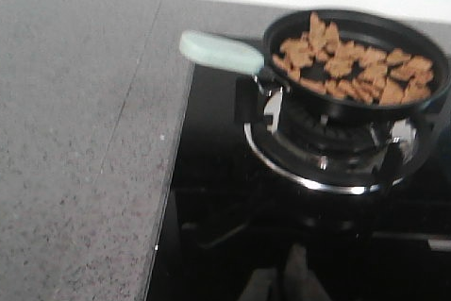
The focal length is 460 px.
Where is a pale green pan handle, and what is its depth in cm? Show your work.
Location: (207, 49)
Edges: (179, 43), (263, 62)
Size in pixels = sqrt((263 - 179)**2 + (62 - 43)**2) = 86 px
True size ~ 6.2 cm
Depth = focal length * true size / size in pixels = 460 * 6.2 / 86 = 33.2 cm
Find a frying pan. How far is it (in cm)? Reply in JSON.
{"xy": [385, 34], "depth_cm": 45.0}
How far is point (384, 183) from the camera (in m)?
0.388
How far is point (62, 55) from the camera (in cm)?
50.5
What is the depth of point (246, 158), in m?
0.418
